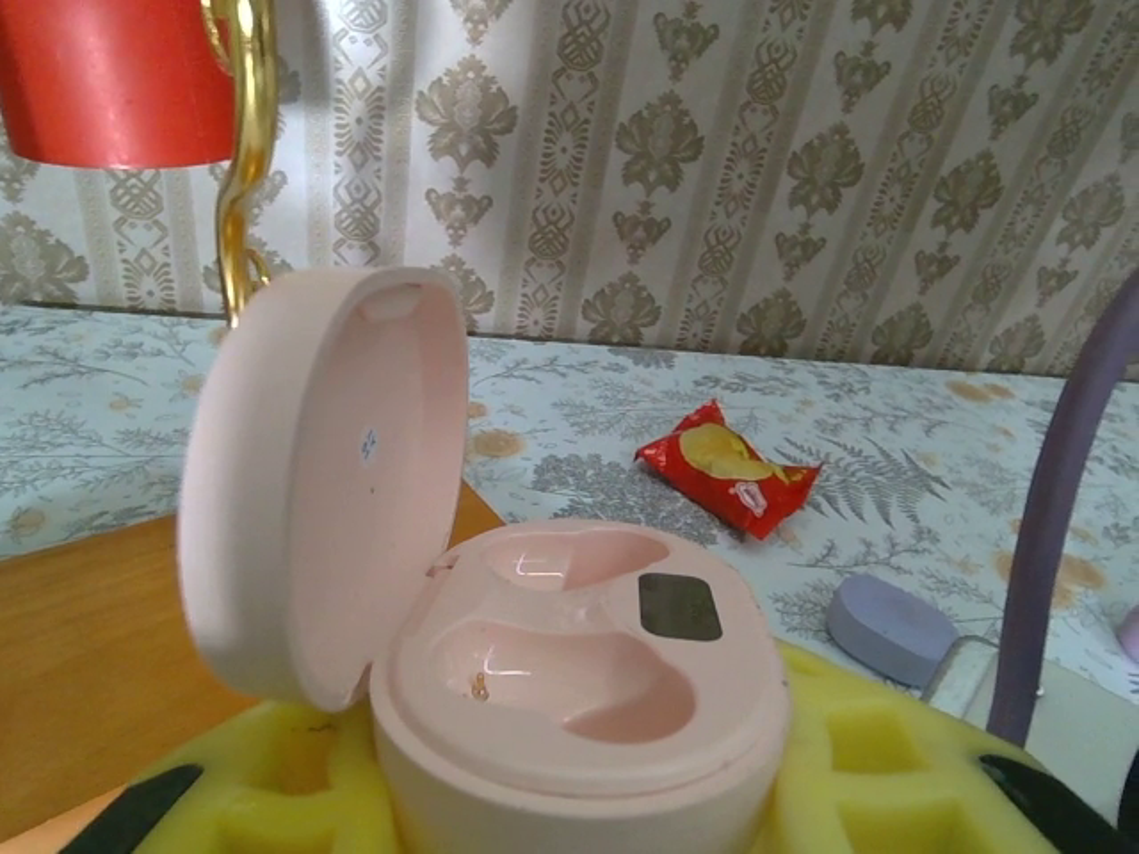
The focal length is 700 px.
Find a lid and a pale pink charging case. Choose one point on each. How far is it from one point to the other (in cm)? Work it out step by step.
Lid: at (321, 481), depth ≈ 6.5 cm
Pale pink charging case: at (570, 696), depth ≈ 6.6 cm
Offset in the image plane ≈ 3.1 cm
Depth offset = 6.6 - 6.5 = 0.1 cm
Total distance = sqrt(offset in the image plane^2 + depth offset^2) = sqrt(3.1^2 + 0.1^2) = 3.1 cm
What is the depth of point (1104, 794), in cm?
16.0
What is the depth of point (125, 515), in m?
0.327
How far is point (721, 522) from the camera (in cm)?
40.6
